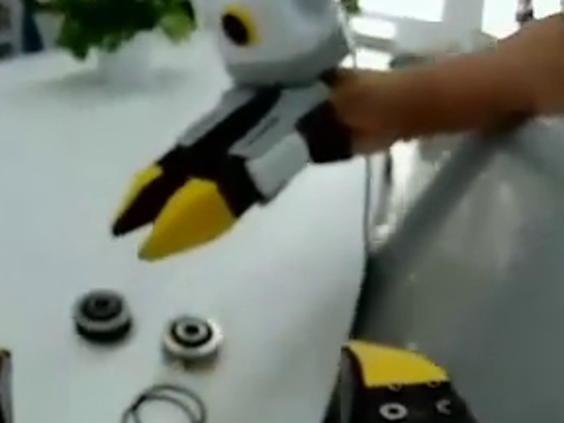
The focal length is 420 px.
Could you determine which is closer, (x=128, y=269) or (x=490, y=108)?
(x=490, y=108)

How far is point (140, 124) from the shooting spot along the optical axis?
658 millimetres

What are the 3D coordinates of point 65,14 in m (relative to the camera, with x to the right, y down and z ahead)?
(-0.459, -0.434, 0.749)

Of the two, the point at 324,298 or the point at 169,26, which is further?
the point at 169,26

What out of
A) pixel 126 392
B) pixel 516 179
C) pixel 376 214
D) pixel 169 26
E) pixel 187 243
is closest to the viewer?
pixel 187 243

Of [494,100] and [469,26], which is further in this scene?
[469,26]

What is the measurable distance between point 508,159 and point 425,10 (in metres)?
5.002

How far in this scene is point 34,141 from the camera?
54.5cm

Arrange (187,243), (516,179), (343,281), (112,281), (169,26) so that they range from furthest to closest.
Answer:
(169,26) → (343,281) → (112,281) → (516,179) → (187,243)

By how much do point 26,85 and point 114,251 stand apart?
735mm

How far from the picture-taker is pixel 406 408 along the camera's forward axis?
0.085m

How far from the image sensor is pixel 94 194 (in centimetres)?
44.0

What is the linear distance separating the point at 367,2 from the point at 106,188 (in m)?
4.932

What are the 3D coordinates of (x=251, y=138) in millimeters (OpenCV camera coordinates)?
(-16, -39, 220)

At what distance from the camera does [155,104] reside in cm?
77.3

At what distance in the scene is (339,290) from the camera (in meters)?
0.365

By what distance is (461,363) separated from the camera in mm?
230

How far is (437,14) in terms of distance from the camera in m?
4.433

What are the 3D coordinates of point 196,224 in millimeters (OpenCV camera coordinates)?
(-42, 7, 206)

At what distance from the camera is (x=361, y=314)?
38.2 cm

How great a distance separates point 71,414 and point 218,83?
2.883 feet

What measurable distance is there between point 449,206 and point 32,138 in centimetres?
58.3

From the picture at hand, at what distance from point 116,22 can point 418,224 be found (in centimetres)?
74.0
